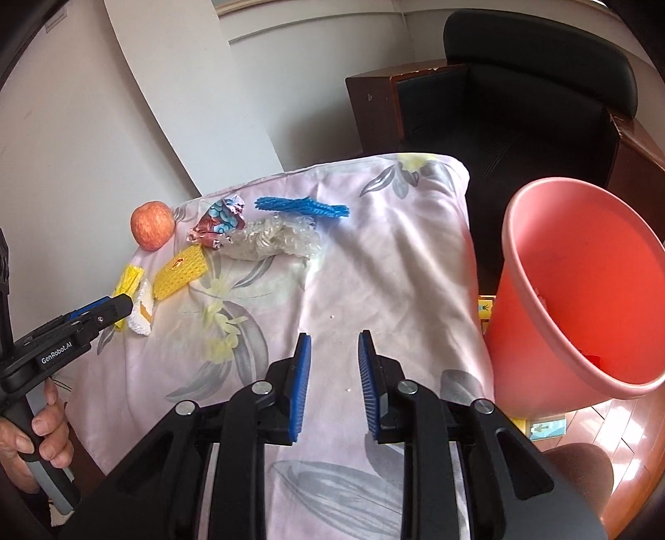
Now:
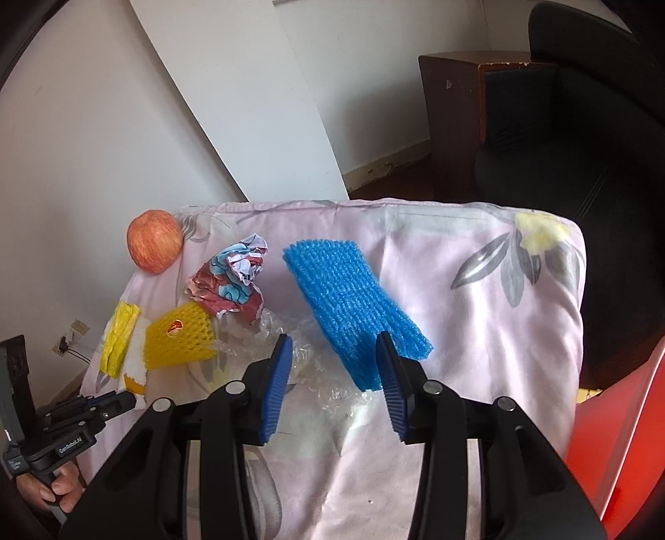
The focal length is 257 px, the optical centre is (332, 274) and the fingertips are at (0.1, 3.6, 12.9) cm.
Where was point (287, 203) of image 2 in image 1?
[254, 180]
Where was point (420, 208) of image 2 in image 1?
[337, 163]
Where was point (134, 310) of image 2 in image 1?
[140, 270]
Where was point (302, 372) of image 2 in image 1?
[275, 236]
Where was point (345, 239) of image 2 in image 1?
[294, 189]
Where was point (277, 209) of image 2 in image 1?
[247, 185]
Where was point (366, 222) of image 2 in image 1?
[305, 177]
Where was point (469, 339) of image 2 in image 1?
[372, 211]
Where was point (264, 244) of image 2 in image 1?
[242, 202]
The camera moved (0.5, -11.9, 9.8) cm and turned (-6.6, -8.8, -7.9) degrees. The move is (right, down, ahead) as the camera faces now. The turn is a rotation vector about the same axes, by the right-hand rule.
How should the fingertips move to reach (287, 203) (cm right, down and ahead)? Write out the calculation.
In image 1: (254, 180)
Lens distortion: too large to triangulate
Estimated depth ≈ 24.5 cm
Right of the camera ≈ -4.5 cm
Down from the camera ≈ -7.0 cm
From the fingertips = (right, down, depth) - fingertips = (-4.5, -7.0, 24.5) - (0.1, 3.6, 12.9) = (-4.6, -10.6, 11.6) cm
If I closed now, would that point be between the fingertips? no
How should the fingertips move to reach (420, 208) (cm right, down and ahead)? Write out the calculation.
In image 1: (337, 163)
Lens distortion: too large to triangulate
Estimated depth ≈ 18.5 cm
Right of the camera ≈ 6.7 cm
Down from the camera ≈ -5.1 cm
From the fingertips = (right, down, depth) - fingertips = (6.7, -5.1, 18.5) - (0.1, 3.6, 12.9) = (6.6, -8.7, 5.6) cm
If I closed now, would that point be between the fingertips? no
